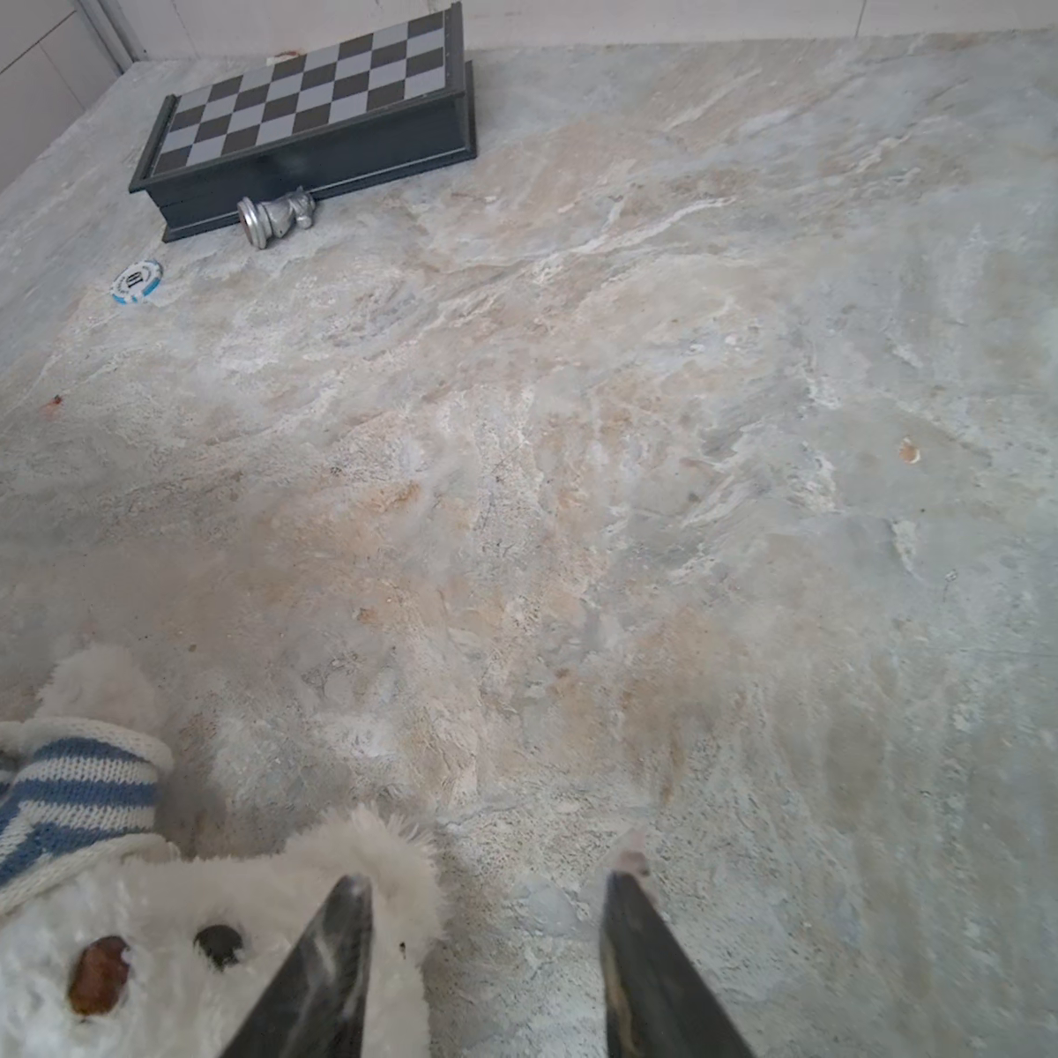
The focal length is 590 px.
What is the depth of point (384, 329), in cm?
35.6
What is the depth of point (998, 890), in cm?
18.0
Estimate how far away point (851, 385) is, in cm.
26.8
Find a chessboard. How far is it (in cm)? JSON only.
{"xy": [354, 115], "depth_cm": 40.2}
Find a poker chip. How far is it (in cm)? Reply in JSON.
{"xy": [137, 280], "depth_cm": 44.0}
